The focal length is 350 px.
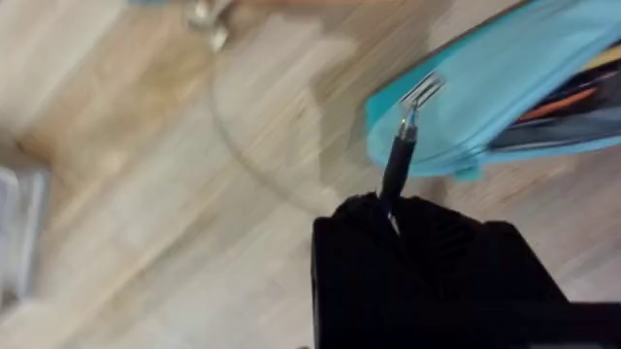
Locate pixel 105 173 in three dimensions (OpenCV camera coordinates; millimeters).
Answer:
(-214, -5, 374)

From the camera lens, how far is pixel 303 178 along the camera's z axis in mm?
354

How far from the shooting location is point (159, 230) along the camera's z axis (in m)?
0.39

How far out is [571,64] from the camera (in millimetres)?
216

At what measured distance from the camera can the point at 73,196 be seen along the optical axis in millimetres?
386

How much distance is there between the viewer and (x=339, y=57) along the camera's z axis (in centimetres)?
31.6

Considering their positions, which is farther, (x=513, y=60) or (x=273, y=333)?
(x=273, y=333)

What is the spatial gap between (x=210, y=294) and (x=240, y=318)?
0.04m

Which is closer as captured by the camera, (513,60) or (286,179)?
(513,60)

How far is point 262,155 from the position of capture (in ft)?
1.15

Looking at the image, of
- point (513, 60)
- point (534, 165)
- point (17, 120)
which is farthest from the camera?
point (17, 120)

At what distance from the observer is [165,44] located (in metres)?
0.33

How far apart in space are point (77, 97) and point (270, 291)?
0.928 ft

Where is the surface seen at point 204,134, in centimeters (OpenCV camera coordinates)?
(-10.3, -4.4, 35.0)

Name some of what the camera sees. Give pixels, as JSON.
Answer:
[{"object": "black pen", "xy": [398, 166]}]

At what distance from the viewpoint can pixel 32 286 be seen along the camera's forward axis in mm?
429

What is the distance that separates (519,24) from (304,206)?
23.5 cm

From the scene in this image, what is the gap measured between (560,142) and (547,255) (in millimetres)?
156
